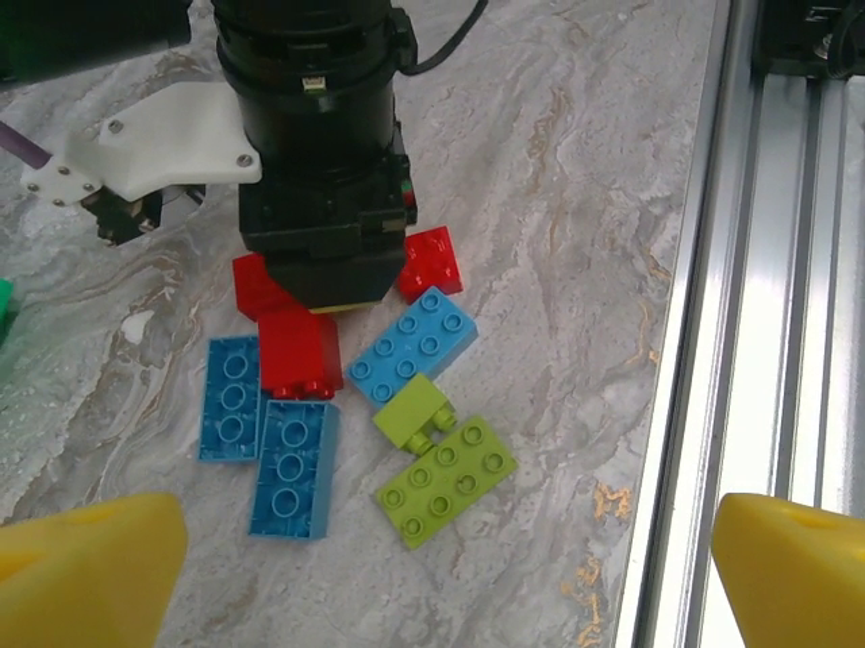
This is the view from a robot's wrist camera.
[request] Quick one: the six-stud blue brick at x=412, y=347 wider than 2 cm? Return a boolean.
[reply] true
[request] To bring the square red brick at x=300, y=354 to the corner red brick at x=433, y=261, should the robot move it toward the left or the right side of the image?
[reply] right
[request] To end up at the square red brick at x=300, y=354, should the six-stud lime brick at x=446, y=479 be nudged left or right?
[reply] left
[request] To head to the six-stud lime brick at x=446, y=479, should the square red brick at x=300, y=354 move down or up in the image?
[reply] down
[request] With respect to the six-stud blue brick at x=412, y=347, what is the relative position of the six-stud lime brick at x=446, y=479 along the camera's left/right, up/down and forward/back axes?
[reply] right by 2 cm, then down by 6 cm, then back by 1 cm
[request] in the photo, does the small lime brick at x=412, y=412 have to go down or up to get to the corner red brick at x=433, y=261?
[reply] up
